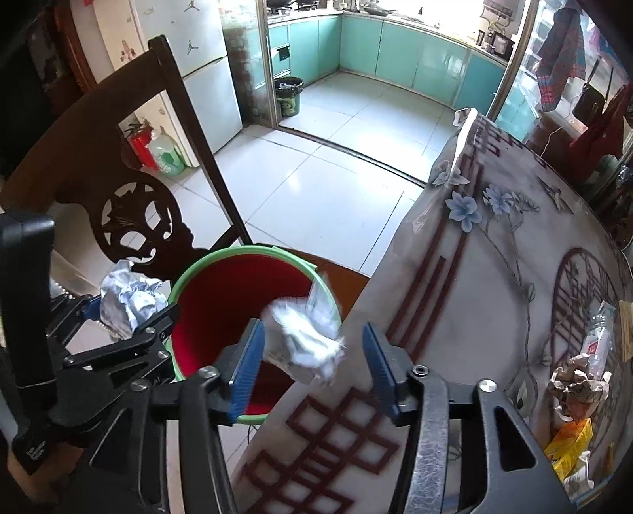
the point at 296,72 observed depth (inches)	64.3
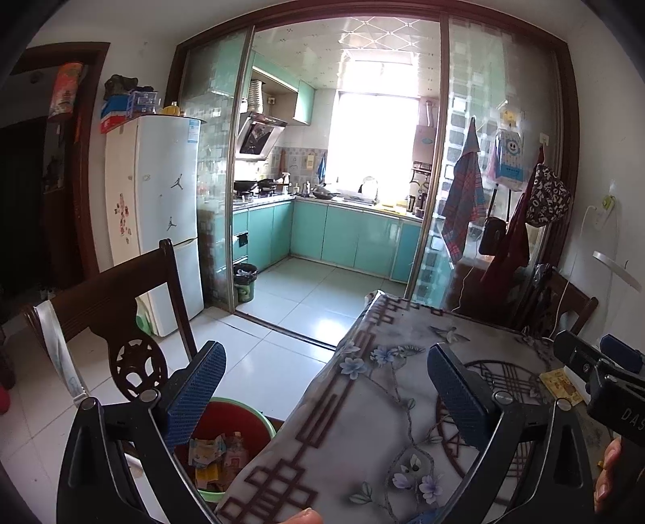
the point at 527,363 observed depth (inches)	20.1
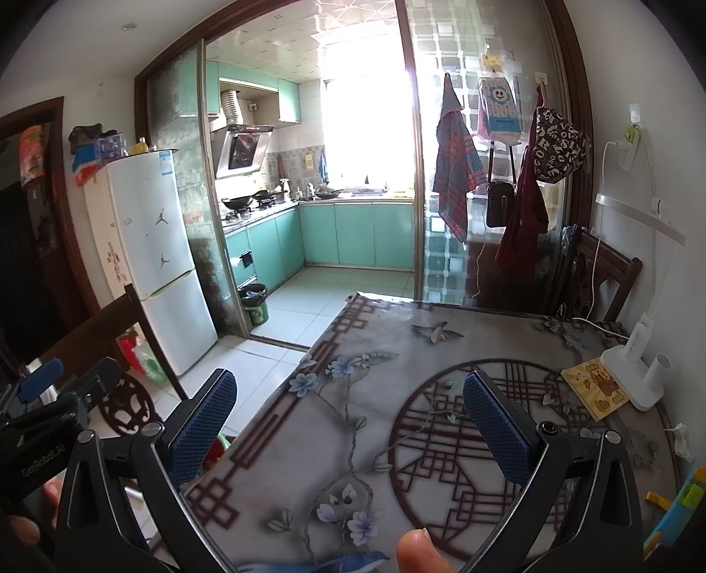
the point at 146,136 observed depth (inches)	56.2
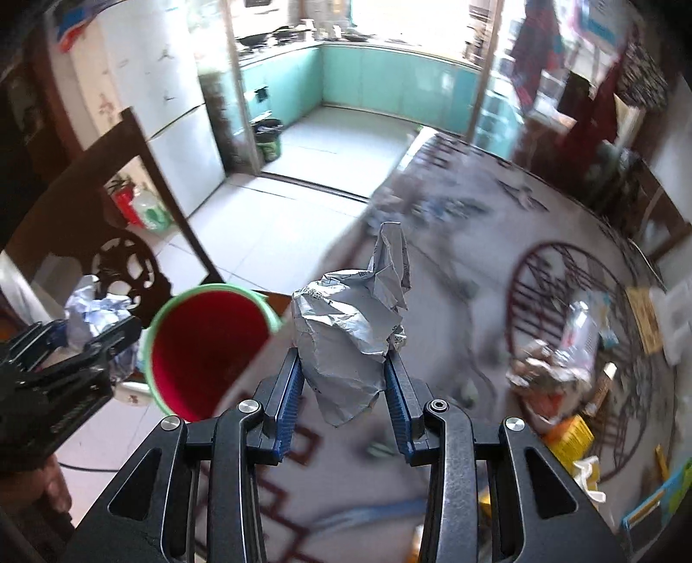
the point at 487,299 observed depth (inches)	12.3
